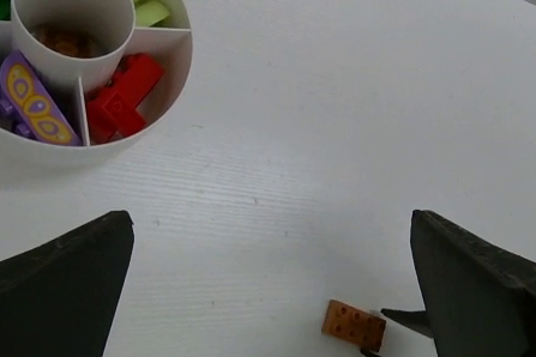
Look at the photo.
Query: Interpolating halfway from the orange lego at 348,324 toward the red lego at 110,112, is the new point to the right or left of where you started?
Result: left
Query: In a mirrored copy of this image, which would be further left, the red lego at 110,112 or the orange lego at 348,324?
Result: the orange lego
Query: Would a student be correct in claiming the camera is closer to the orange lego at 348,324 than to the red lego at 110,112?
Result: no
